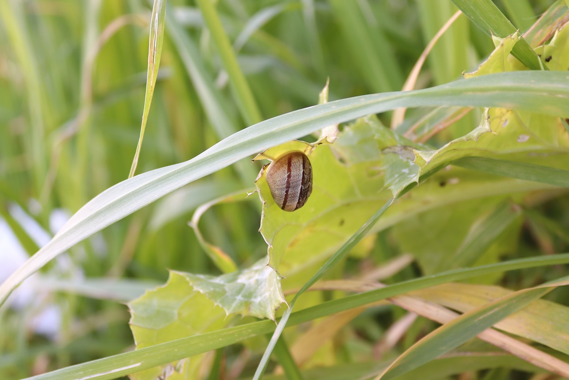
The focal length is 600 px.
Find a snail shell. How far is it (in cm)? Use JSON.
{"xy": [290, 180], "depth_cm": 13.8}
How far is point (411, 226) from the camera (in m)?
0.197
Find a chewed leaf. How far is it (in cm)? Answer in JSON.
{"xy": [335, 193], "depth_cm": 16.0}
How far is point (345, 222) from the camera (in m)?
0.169
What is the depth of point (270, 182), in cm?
14.0
